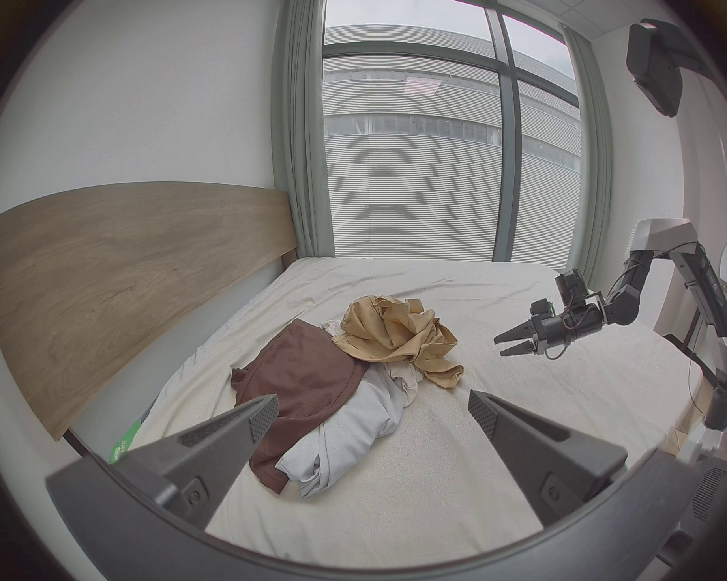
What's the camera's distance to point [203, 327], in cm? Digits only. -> 57.9
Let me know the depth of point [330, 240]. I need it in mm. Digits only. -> 1396
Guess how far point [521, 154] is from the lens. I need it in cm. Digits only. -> 108.9
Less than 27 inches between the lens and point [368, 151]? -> Nope.
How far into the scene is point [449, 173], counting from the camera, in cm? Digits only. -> 129.8
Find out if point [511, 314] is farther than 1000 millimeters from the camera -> Nope.
